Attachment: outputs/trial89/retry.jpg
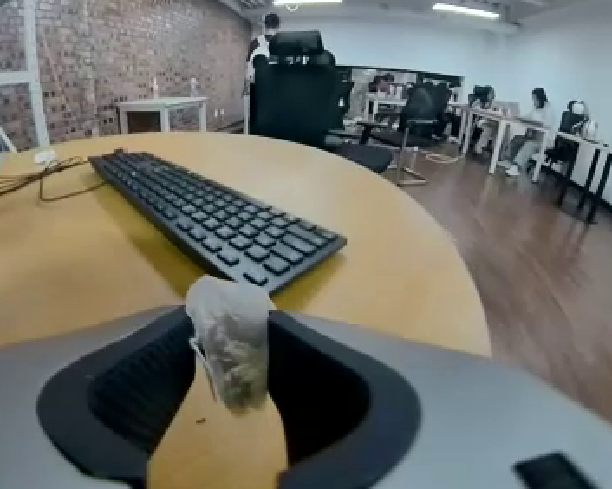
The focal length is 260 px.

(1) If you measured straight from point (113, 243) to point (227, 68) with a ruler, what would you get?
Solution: Looks like 4990 mm.
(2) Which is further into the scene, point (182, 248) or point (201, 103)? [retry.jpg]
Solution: It would be point (201, 103).
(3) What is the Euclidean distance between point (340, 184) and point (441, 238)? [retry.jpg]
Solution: My estimate is 169 mm.
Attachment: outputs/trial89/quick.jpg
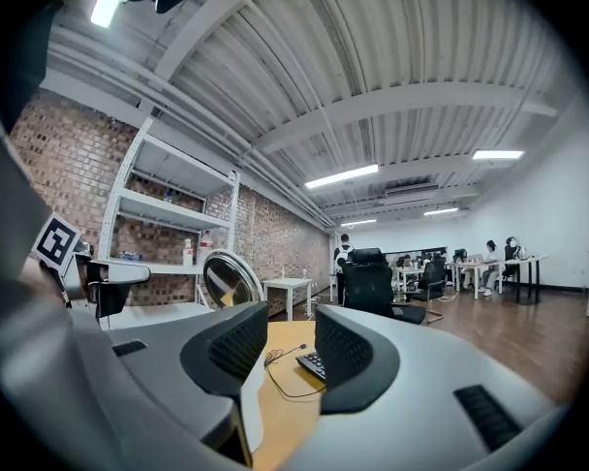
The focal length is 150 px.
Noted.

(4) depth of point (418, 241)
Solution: Its depth is about 3930 mm.
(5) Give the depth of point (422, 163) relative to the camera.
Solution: Roughly 2166 mm.
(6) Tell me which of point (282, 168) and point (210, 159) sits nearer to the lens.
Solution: Point (210, 159) is nearer.
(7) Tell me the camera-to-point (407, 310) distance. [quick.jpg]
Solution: About 1301 mm.
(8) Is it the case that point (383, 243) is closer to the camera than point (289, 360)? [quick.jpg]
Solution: no
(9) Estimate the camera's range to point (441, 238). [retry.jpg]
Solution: Somewhere near 299 mm.
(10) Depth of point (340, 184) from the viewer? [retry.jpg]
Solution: Estimated at 408 mm.
